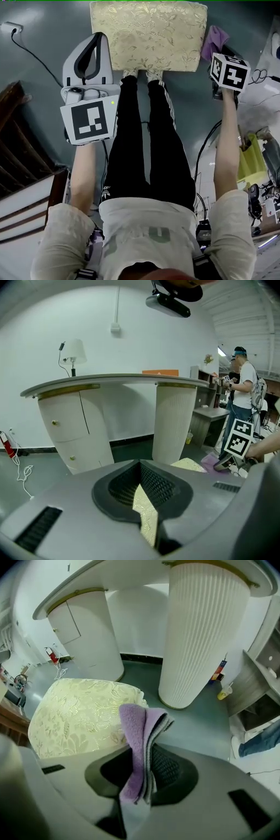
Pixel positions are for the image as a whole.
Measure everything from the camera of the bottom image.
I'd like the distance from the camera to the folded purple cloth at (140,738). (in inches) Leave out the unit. 3.6
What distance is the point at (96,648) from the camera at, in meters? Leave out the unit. 0.456
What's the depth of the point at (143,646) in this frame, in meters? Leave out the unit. 0.764
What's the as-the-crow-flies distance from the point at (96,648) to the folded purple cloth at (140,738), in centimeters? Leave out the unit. 59.7
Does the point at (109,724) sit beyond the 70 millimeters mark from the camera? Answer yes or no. Yes
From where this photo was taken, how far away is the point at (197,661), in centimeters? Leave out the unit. 25.7
